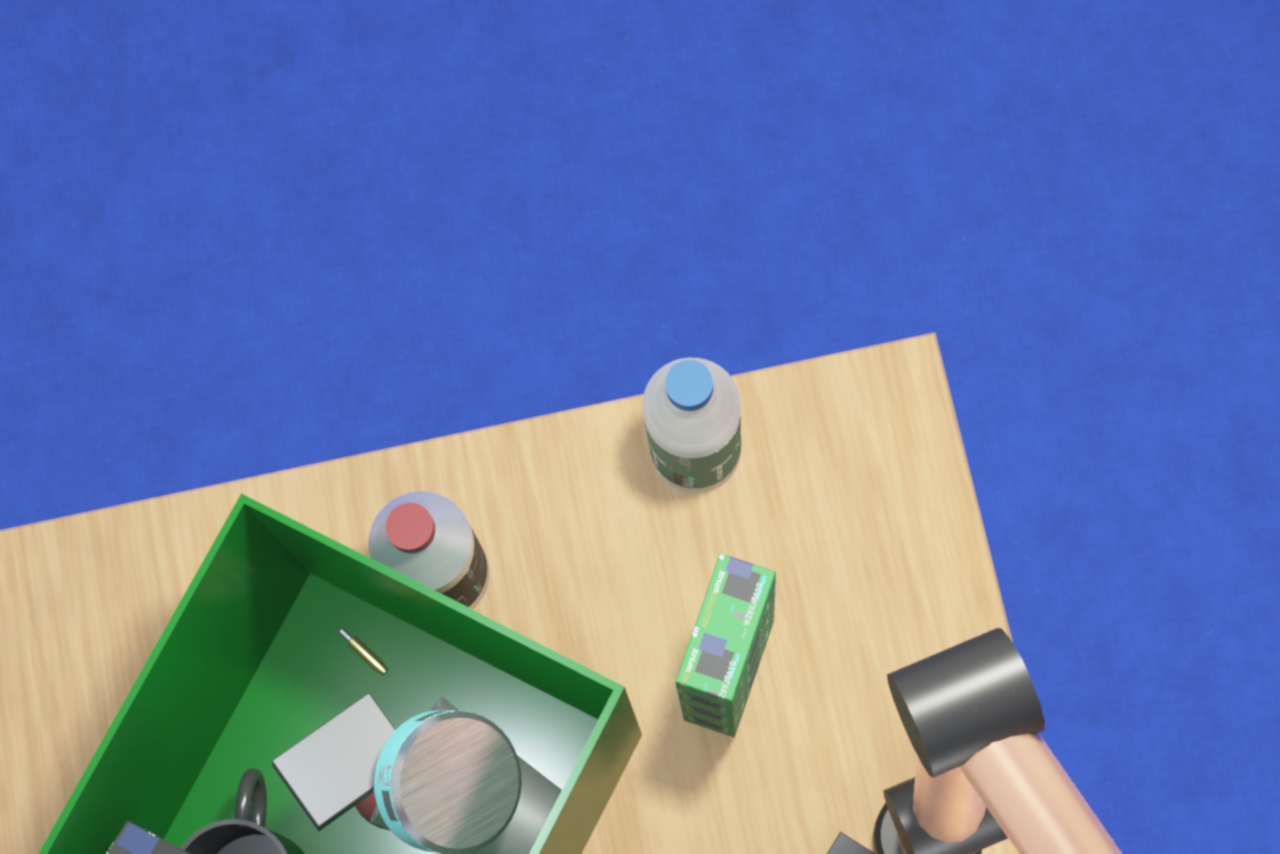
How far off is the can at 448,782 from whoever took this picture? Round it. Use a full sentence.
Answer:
Measured from the camera, the can at 448,782 is 5 feet away.
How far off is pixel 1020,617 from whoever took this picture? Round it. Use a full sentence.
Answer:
Measured from the camera, pixel 1020,617 is 8 feet away.
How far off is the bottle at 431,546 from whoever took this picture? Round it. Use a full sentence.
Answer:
Measured from the camera, the bottle at 431,546 is 5 feet away.
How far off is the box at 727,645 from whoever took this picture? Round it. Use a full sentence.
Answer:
Measured from the camera, the box at 727,645 is 5 feet away.
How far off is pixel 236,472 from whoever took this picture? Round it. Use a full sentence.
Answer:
Measured from the camera, pixel 236,472 is 8 feet away.
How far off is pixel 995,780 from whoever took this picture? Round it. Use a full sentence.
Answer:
Measured from the camera, pixel 995,780 is 4 feet away.
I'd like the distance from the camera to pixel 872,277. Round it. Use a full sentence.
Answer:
Measured from the camera, pixel 872,277 is 8 feet away.
